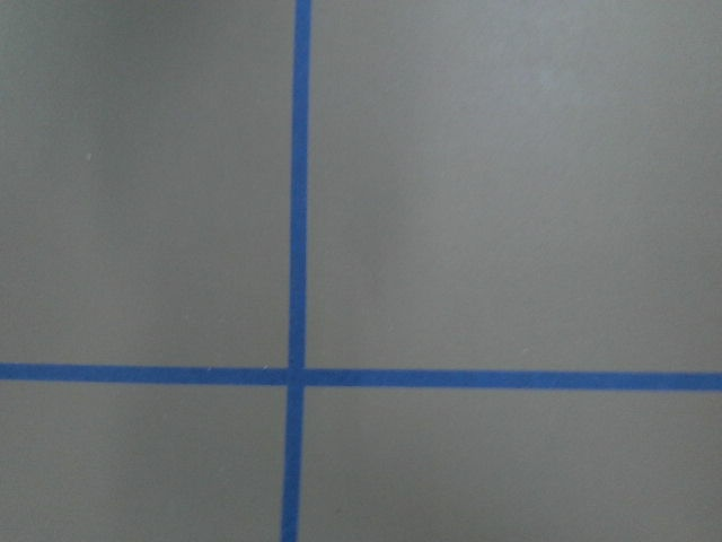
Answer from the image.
Length of the straight line joining pixel (x=353, y=523) and pixel (x=104, y=260) (cm)? Round it. Number only.
21
Checking: how far is pixel (x=90, y=260) from my camera right now (cm)? Round it. Number only.
31
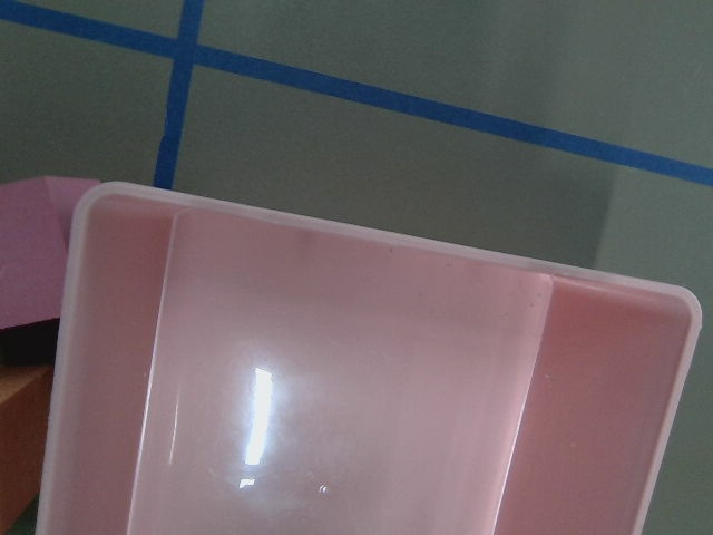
Length of the straight line joining pixel (x=35, y=136) and pixel (x=623, y=115) (cm)? Round it. Number only.
32
Checking: how far is pixel (x=78, y=85) from my camera right now (cm)? Round it. Number only.
26
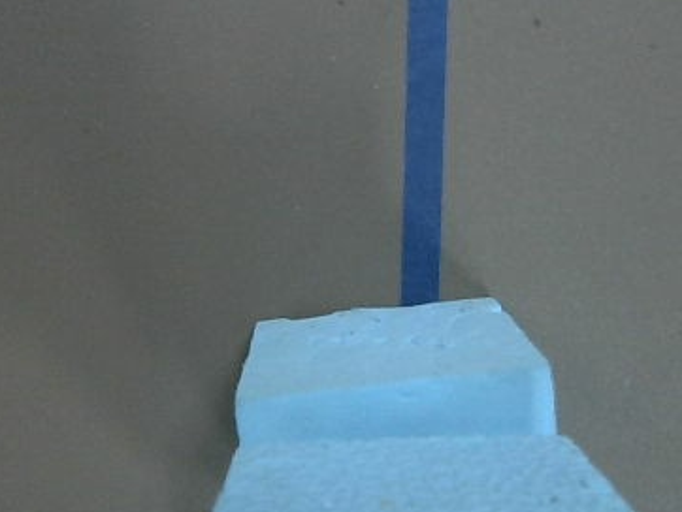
Length of the straight line joining pixel (x=641, y=27) and pixel (x=358, y=507) (cm)? Round it. Number only.
15
Checking: how far is pixel (x=641, y=27) from my camera right now (cm)? Round it. Number only.
21
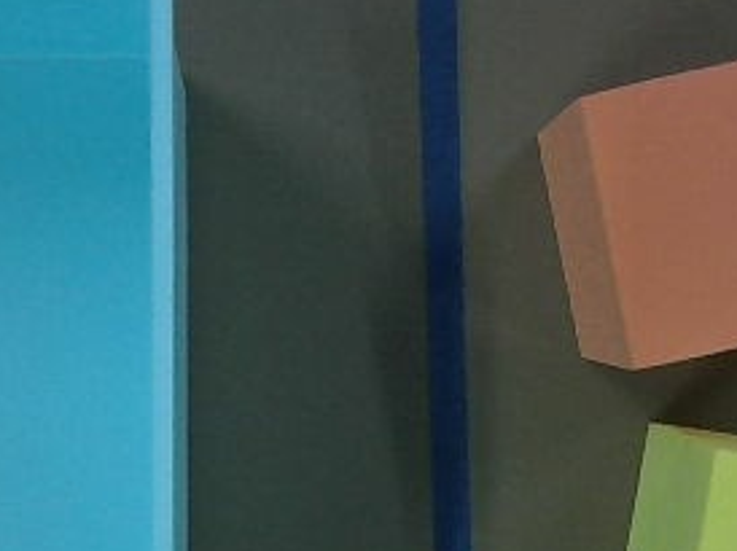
Length of the straight line joining pixel (x=149, y=331) and pixel (x=388, y=216) (cm)? Round it. Number only.
7
Checking: how far is pixel (x=39, y=20) from my camera right now (cm)? Round it. Number only.
30
